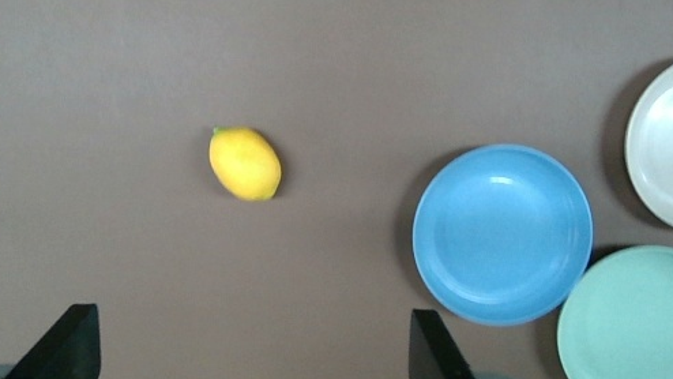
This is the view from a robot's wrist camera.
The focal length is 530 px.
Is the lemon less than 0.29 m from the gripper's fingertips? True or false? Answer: false
